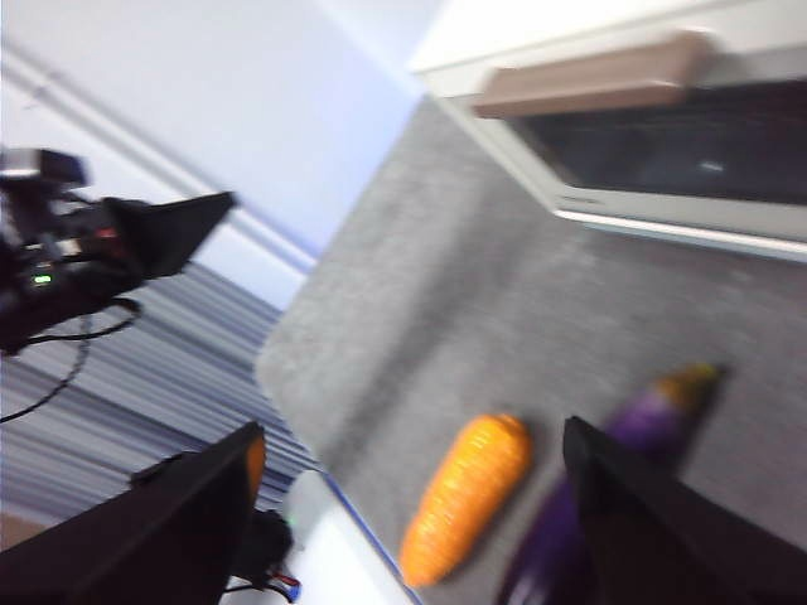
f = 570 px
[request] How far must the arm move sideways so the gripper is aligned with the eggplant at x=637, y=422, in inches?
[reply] 5.2 in right.
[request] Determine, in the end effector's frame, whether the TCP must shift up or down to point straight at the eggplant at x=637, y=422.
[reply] Down.
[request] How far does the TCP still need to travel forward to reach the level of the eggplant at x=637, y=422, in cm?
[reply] 18.2 cm.
